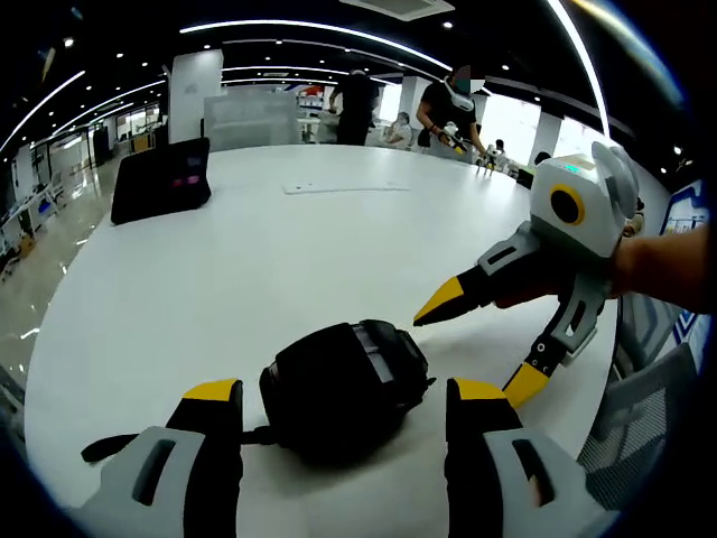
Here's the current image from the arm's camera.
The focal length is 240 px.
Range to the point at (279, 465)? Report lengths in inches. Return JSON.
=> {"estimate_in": 4.2}
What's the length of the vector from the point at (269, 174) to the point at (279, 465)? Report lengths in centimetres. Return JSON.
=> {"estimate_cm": 58.1}
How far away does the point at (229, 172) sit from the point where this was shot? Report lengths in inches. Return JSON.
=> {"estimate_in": 21.2}
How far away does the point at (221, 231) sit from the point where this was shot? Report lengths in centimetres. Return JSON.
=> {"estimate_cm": 30.4}
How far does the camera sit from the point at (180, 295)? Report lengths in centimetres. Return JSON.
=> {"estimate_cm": 20.3}
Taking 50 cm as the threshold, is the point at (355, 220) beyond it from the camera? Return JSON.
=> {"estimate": false}
